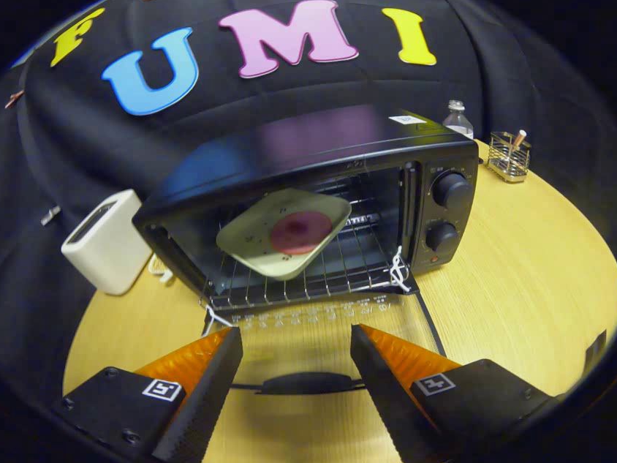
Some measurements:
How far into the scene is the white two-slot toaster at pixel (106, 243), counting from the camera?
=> roughly 0.329 metres
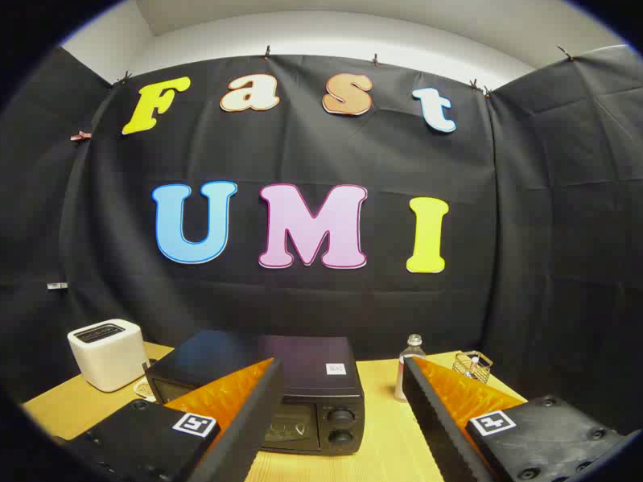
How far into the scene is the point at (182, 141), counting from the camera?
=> roughly 0.836 metres
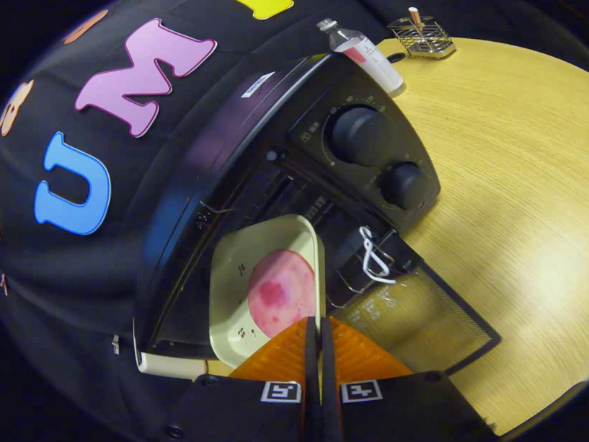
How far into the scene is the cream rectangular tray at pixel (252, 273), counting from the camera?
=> roughly 0.212 metres
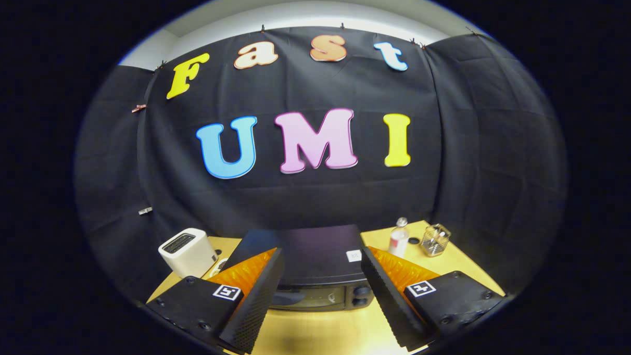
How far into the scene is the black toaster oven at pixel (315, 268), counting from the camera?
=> roughly 0.284 metres
